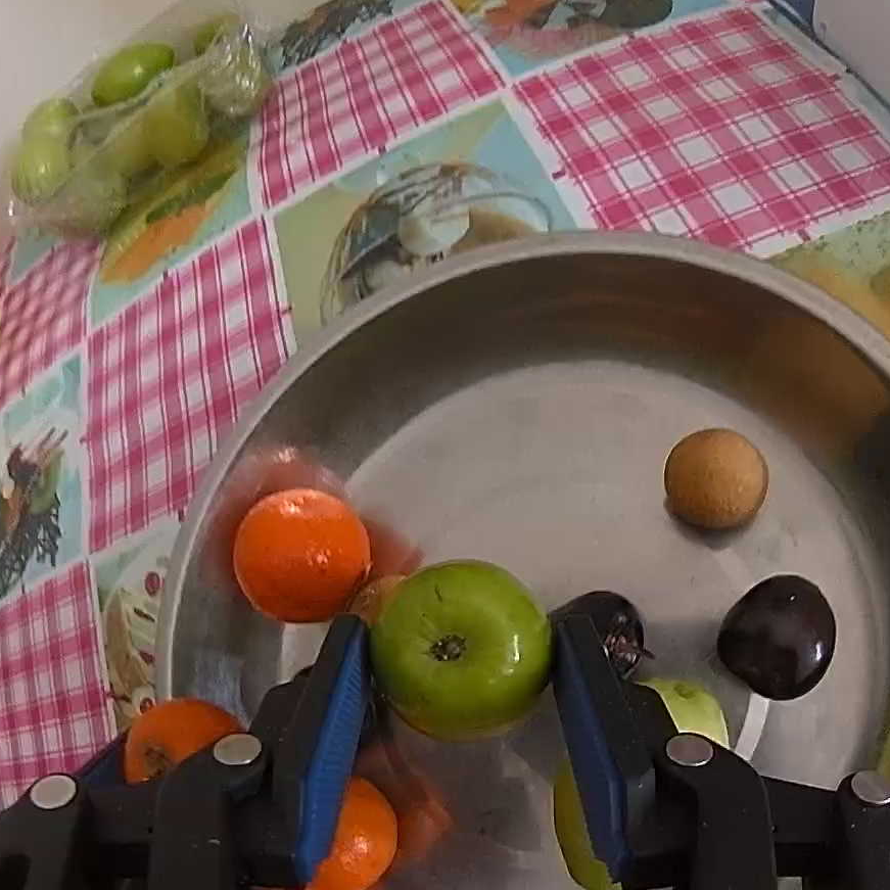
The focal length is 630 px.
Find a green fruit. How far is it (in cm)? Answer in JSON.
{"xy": [462, 642], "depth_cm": 11.1}
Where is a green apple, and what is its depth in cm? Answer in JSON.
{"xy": [695, 711], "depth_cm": 12.6}
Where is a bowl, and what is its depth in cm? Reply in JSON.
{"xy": [502, 407], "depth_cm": 19.2}
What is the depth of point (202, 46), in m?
0.311
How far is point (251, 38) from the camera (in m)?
0.272
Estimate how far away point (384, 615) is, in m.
0.118
